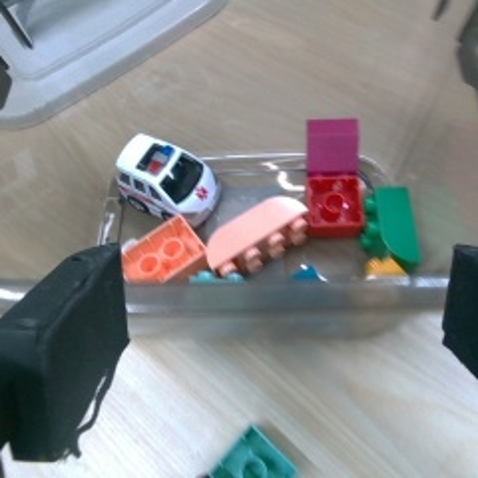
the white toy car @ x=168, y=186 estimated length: 7 centimeters
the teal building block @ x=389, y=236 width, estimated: 3 centimeters
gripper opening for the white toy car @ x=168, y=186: 4 centimeters
